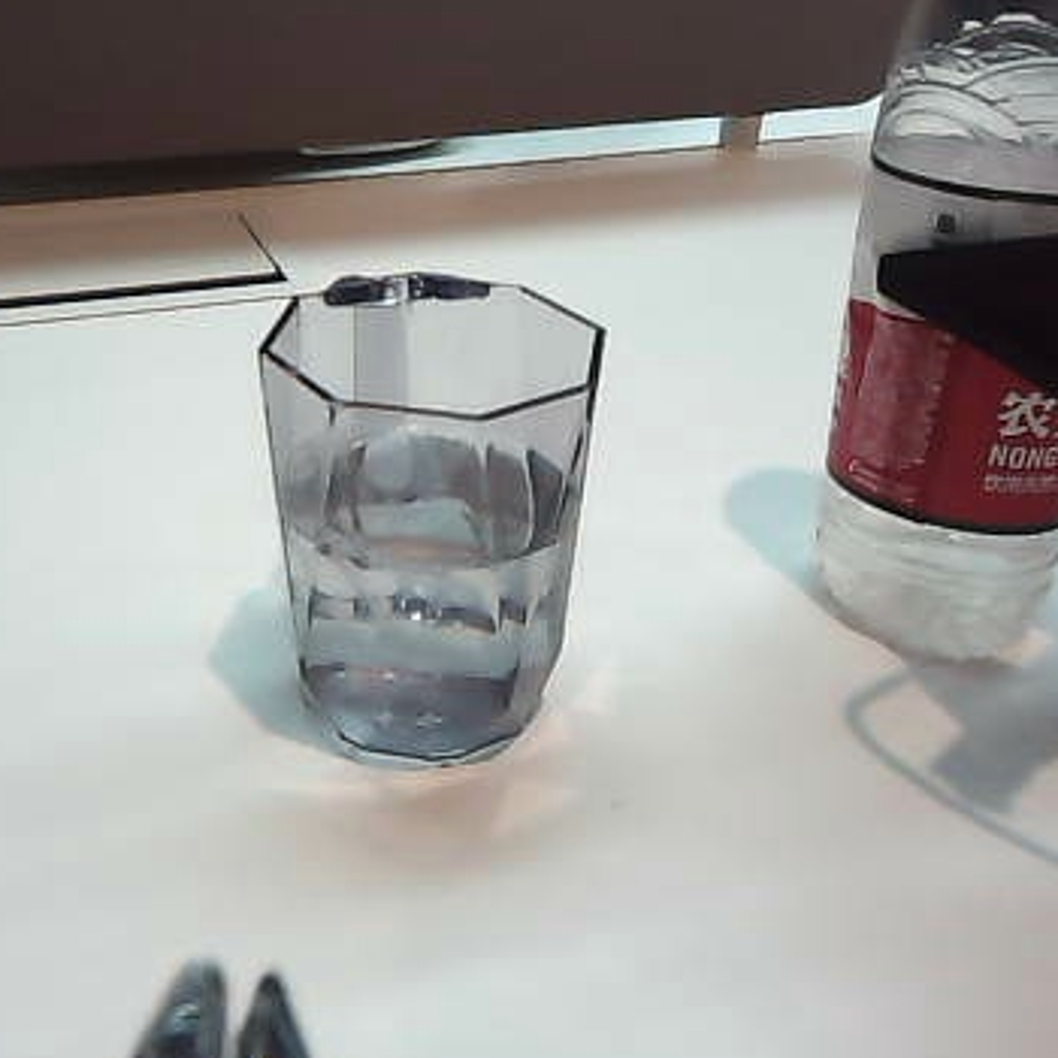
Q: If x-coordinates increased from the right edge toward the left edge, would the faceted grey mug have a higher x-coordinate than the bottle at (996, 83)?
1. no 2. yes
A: 2. yes
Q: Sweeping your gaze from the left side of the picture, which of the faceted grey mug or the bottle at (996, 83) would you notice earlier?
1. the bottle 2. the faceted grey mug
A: 2. the faceted grey mug
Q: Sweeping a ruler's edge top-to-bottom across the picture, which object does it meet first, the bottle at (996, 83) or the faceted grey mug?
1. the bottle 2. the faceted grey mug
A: 1. the bottle
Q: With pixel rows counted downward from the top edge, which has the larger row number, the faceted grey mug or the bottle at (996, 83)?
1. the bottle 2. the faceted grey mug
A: 2. the faceted grey mug
